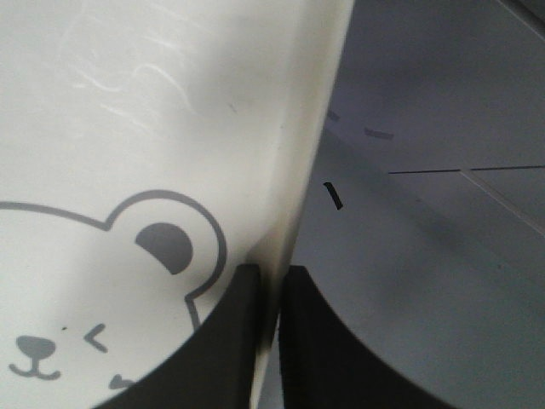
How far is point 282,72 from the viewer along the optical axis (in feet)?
0.361

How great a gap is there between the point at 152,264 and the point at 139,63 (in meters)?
0.058

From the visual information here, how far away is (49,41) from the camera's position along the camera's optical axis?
0.110 metres

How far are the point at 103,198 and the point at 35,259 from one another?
0.029 metres

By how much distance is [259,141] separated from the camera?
116 millimetres

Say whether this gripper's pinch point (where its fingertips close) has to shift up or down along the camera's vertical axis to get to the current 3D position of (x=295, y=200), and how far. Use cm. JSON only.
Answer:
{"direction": "up", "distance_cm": 2.7}

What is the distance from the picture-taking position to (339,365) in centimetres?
7.1

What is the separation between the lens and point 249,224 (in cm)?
12.1

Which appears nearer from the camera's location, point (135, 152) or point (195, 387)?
point (195, 387)

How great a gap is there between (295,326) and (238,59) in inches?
2.77

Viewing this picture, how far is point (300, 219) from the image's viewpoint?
0.116 m

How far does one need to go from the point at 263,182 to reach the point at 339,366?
5.9 cm

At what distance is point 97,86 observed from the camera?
0.117 meters

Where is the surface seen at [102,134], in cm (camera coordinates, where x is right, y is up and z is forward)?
(-4.8, 1.6, 12.0)

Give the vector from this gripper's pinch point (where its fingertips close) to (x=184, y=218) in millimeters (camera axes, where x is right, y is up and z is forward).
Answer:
(-26, 22, 3)

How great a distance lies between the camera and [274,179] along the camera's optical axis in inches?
4.62

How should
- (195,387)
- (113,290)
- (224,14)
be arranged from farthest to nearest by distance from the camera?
(113,290)
(224,14)
(195,387)

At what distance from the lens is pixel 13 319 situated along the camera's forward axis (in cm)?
13.3

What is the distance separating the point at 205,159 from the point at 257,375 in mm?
68

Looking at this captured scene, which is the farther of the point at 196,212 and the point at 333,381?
the point at 196,212

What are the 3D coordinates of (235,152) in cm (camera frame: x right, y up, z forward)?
(-1.0, 1.1, 11.9)

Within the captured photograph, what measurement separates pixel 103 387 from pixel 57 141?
0.264ft

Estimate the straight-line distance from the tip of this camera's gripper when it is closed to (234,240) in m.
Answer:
0.019

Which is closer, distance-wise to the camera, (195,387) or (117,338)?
(195,387)

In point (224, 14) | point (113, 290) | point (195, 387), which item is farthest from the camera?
point (113, 290)

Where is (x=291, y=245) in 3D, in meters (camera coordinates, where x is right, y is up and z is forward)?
(0.005, -0.015, 0.116)
